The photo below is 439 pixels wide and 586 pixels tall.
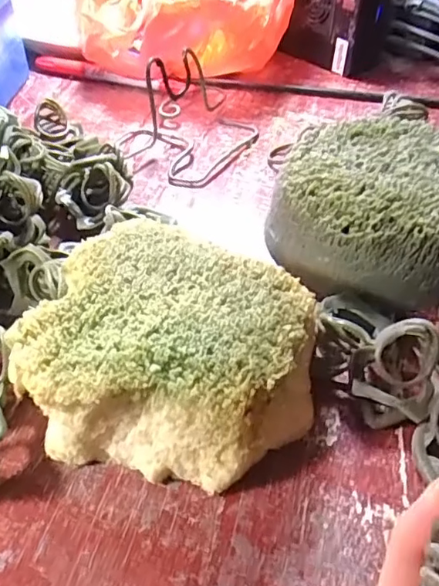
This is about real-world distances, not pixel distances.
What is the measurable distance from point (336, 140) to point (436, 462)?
0.541ft

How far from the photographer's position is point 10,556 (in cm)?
18.4

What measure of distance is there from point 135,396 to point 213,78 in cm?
29.5

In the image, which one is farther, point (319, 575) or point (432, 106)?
point (432, 106)

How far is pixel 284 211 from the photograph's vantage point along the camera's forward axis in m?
0.270

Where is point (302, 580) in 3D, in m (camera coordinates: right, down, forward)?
(0.027, 0.096, 0.182)

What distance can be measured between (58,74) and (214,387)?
0.352 m

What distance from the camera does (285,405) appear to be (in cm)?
20.0

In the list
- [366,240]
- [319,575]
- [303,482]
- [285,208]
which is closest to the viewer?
[319,575]

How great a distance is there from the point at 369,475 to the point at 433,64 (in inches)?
13.23

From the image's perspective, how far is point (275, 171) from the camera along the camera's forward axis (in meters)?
0.340

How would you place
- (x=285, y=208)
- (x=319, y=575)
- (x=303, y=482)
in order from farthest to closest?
(x=285, y=208), (x=303, y=482), (x=319, y=575)

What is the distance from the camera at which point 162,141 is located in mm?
363

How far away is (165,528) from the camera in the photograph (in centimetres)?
19.2

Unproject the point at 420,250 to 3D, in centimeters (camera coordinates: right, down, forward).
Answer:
(8.7, -1.8, 24.0)

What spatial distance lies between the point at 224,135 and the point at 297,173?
0.117m

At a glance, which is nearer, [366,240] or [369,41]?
[366,240]

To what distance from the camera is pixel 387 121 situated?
0.297 metres

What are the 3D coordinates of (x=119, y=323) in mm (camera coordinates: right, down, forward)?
(-39, 12, 205)

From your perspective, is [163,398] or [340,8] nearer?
[163,398]

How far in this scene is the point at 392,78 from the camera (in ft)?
1.384

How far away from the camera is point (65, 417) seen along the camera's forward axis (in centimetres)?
18.8

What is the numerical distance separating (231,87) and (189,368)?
0.947 feet
